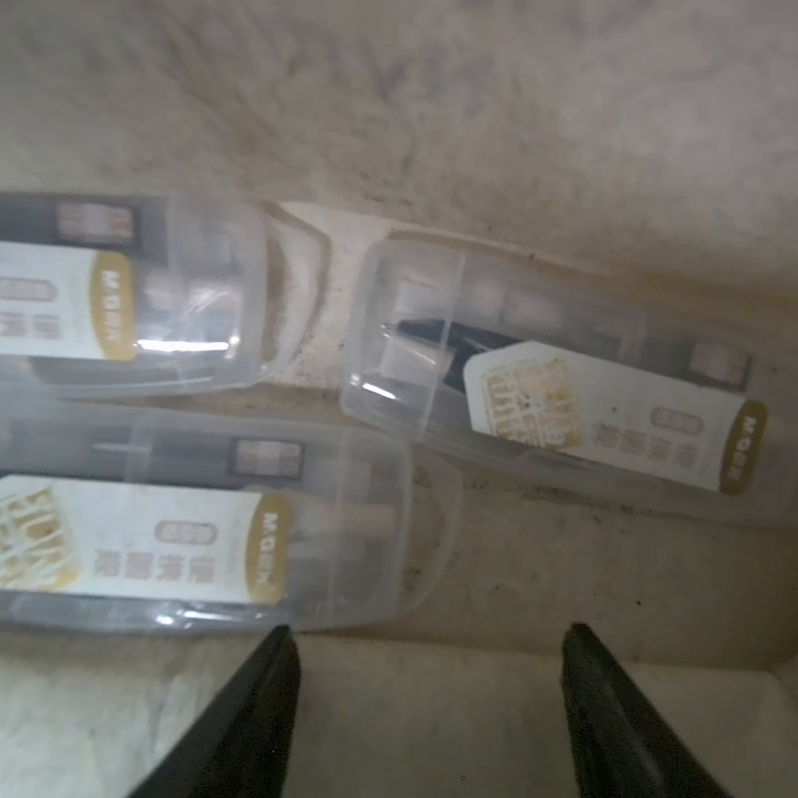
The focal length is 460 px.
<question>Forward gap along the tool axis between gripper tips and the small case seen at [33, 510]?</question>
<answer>18 millimeters.</answer>
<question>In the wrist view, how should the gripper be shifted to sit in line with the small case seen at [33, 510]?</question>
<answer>91 millimeters to the left, 21 millimeters up.</answer>
